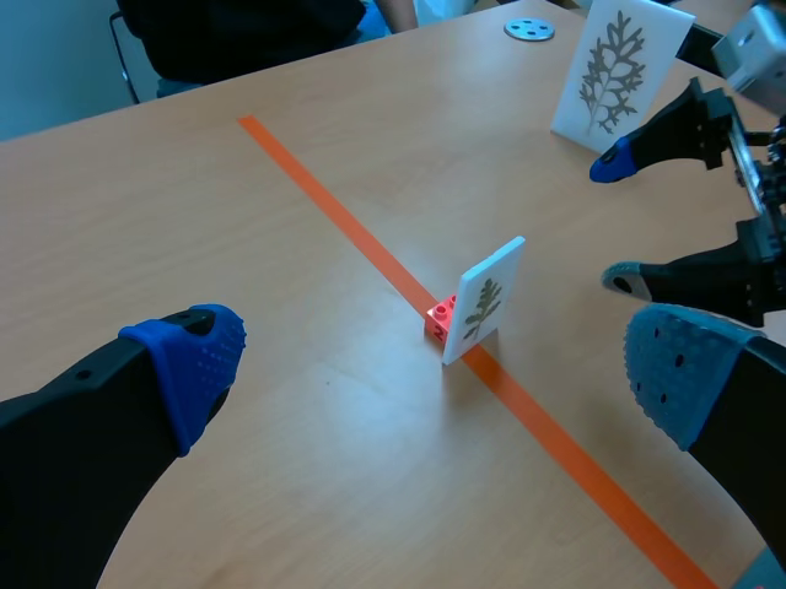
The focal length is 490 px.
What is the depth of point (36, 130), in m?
0.920
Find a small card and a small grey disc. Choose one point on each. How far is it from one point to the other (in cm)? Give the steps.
Small card: pixel (631, 39), depth ~ 45.2 cm
Small grey disc: pixel (525, 30), depth ~ 72.8 cm
Difference in the image plane ~ 17.0 cm
Depth difference = 72.8 - 45.2 = 27.6 cm
Straight-line distance = sqrt(difference in the image plane**2 + depth difference**2) = sqrt(17.0**2 + 27.6**2) = 32.4 cm
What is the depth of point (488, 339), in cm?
37.1
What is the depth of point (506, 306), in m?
0.392
